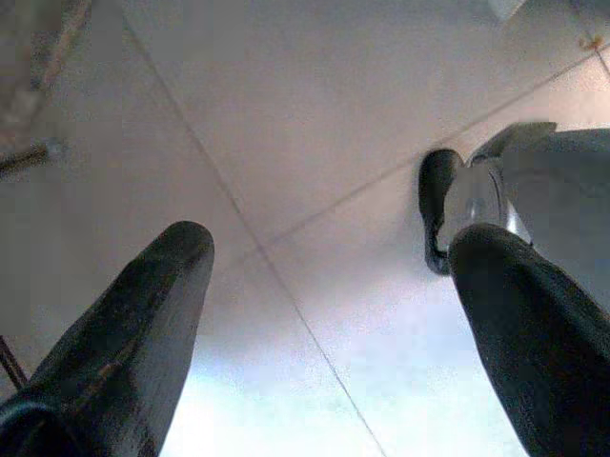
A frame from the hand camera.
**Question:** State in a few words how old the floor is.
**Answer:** Can't tell from the photo.

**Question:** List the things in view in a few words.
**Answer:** Two dark gripper fingers, pale tiled floor, grey-and-black object, blurry items at left edge

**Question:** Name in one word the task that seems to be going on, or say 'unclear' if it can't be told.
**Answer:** Unclear

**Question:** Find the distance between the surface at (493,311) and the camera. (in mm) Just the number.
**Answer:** 83

